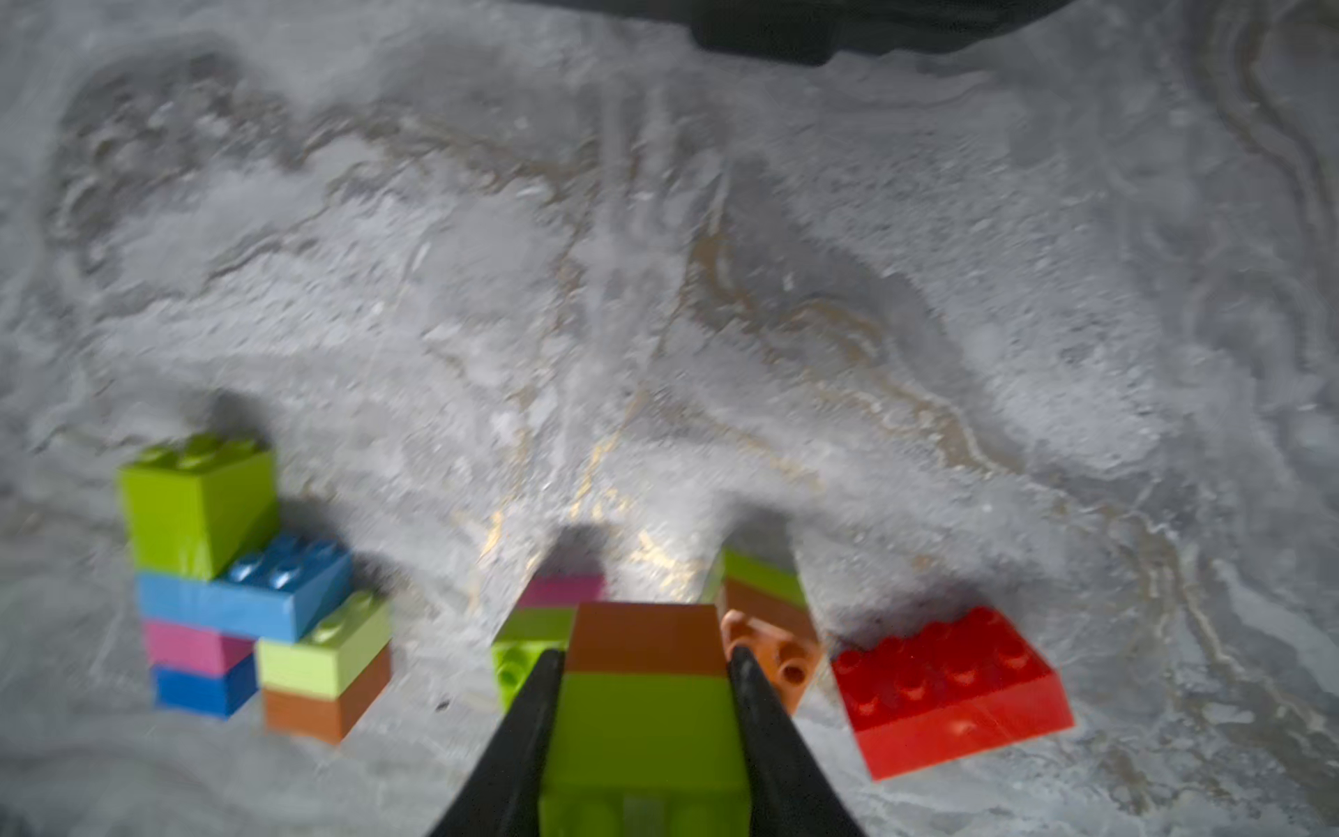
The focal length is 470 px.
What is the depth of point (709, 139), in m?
0.151
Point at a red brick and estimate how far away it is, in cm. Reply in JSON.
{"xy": [950, 688], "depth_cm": 15.3}
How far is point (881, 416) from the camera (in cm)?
16.2
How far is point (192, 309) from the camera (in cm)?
18.3
